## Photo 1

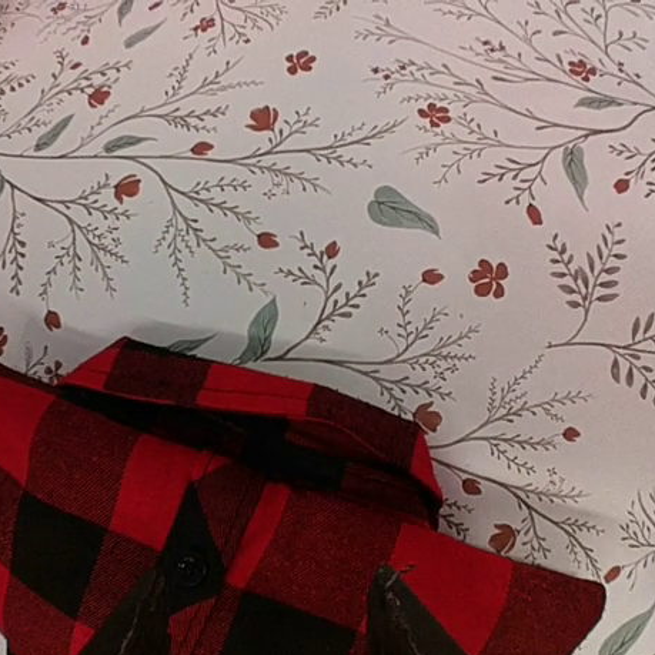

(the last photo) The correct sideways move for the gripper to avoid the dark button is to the right.
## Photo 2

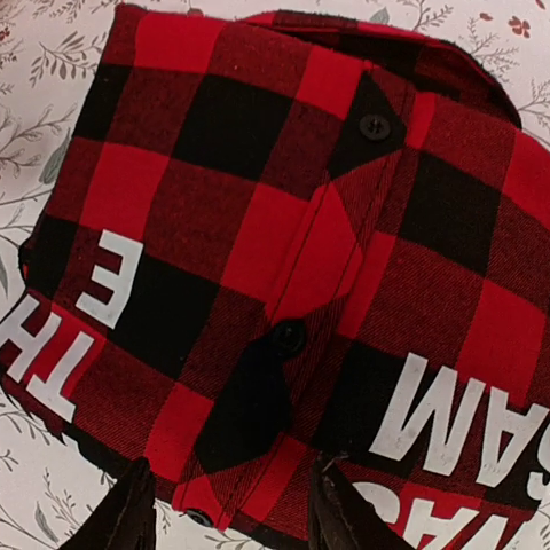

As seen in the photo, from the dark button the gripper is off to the left.
